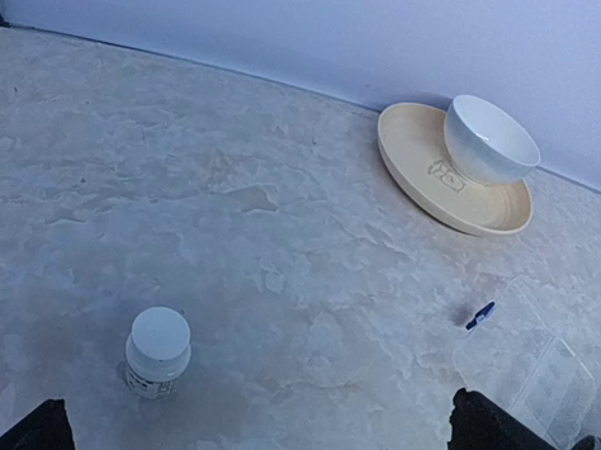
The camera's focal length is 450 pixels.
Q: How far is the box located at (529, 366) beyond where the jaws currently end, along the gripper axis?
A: roughly 15.8 cm
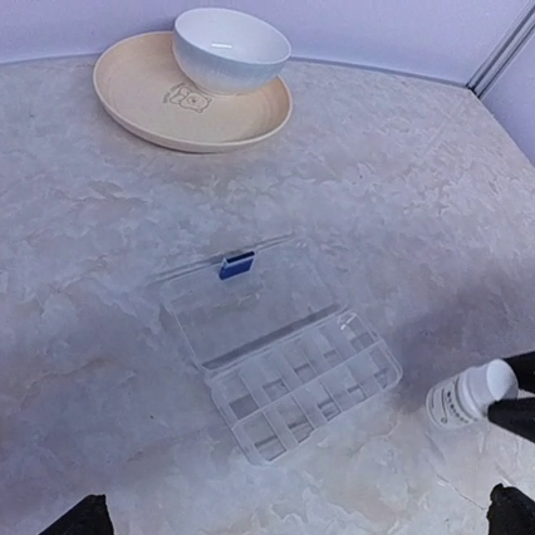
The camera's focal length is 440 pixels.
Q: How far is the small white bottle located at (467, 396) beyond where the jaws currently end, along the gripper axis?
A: roughly 14.0 cm
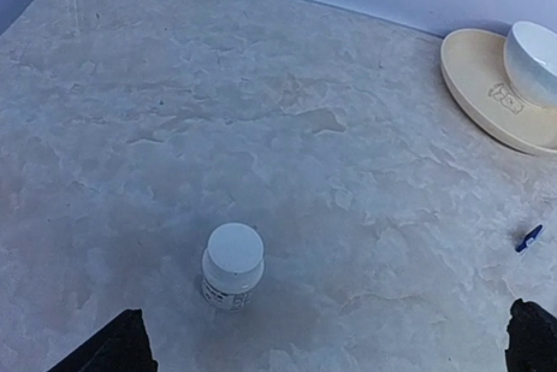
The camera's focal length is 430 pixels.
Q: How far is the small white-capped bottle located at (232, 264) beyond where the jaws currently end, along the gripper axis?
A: roughly 8.5 cm
